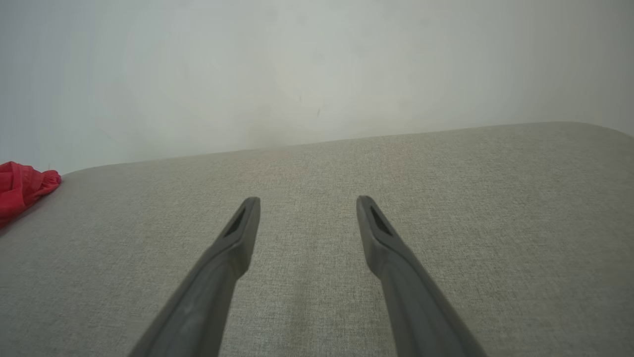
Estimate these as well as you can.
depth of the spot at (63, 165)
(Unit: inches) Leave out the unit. 25.9
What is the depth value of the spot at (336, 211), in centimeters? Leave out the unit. 21.9
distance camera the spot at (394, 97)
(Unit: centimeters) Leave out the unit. 45.3
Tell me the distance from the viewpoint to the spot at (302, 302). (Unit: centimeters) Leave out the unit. 15.7
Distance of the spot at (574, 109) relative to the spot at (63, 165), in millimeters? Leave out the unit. 1215
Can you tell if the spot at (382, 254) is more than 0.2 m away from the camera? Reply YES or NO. NO
